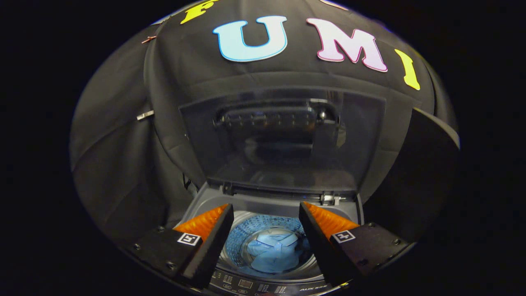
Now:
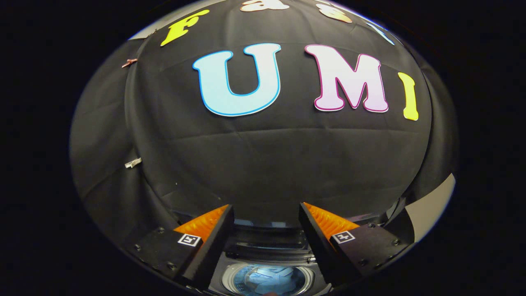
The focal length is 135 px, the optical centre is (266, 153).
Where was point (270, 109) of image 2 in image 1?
[278, 57]
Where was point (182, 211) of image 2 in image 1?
[187, 167]
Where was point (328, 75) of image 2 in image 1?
[327, 37]
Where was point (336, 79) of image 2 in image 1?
[334, 40]
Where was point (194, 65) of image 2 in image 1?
[214, 31]
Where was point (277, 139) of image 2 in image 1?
[285, 81]
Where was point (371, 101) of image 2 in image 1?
[369, 60]
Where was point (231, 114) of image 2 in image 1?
[245, 60]
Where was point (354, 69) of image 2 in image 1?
[350, 36]
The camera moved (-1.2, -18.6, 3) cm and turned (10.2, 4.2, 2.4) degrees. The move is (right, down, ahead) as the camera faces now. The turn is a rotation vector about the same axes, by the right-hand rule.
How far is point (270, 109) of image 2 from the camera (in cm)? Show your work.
In image 1: (278, 57)
Lens distortion: too large to triangulate
Depth by eye ≈ 43.7 cm
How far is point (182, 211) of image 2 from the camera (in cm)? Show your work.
In image 1: (187, 167)
Lens distortion: too large to triangulate
Depth by eye ≈ 69.5 cm
